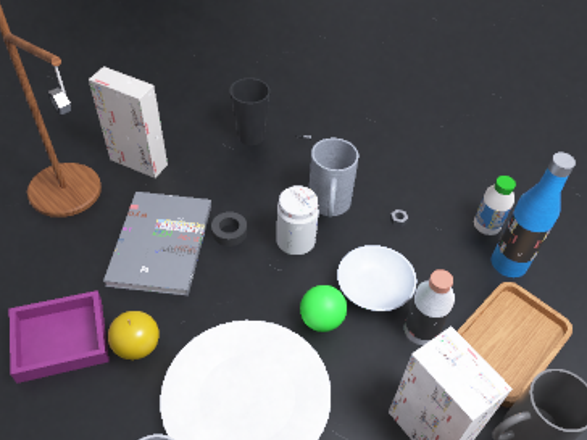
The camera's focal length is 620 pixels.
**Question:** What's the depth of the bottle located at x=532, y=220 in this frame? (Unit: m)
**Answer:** around 0.865 metres

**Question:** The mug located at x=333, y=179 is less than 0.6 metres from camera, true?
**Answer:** no

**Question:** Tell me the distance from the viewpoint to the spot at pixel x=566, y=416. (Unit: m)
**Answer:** around 0.781 metres

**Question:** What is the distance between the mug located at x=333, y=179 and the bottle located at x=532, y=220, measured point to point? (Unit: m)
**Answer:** around 0.303 metres

